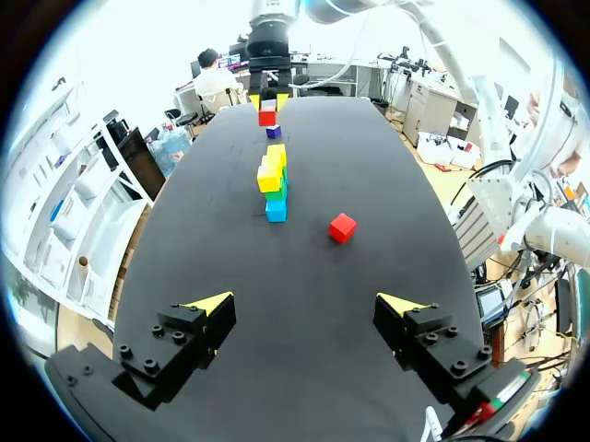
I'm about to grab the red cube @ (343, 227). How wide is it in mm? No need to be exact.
42 mm

